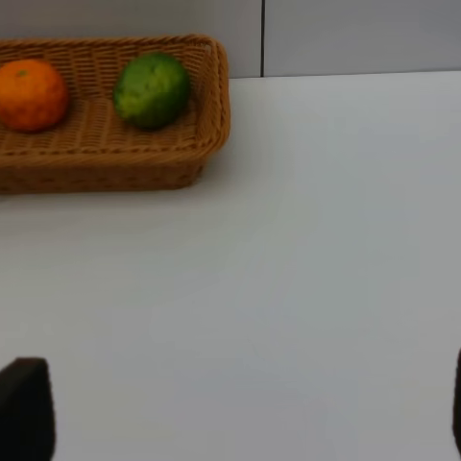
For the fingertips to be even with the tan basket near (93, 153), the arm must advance 15 inches.
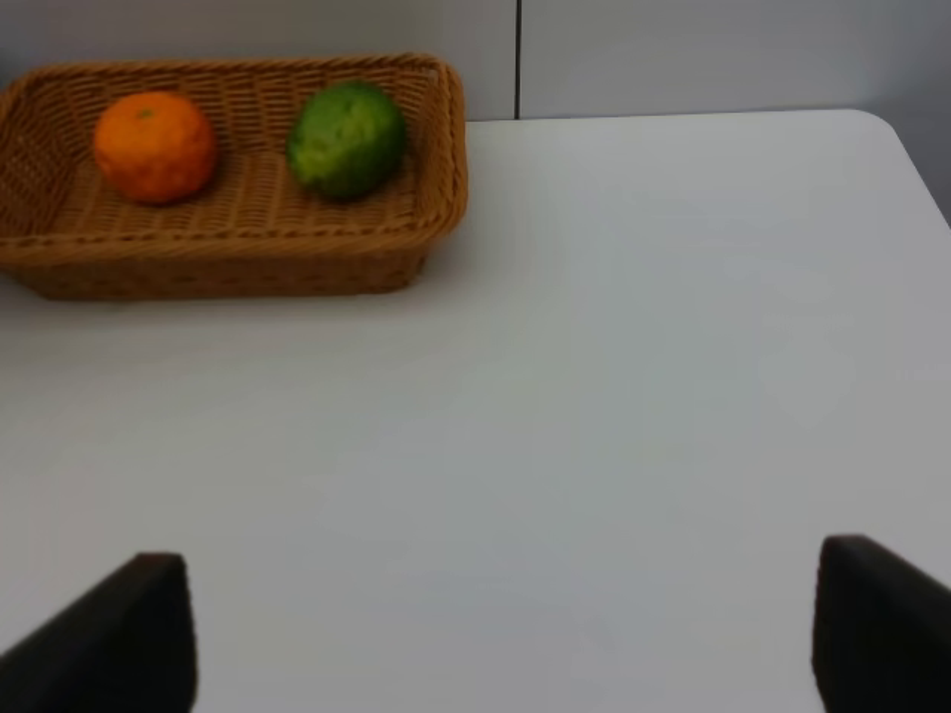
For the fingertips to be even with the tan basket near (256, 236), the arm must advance 15 inches.
